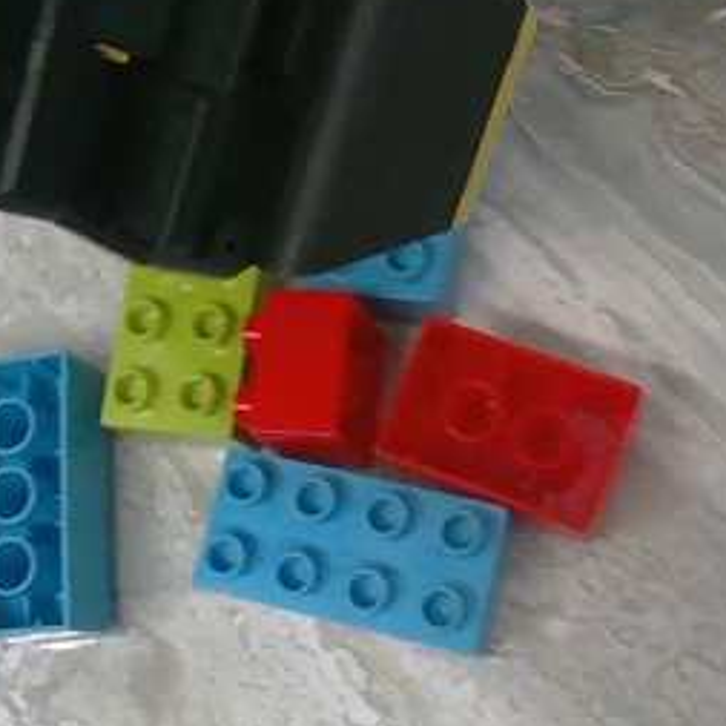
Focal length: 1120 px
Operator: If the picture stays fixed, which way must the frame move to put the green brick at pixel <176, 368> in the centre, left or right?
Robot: left
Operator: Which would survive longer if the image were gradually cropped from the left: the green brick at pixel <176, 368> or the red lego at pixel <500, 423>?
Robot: the red lego
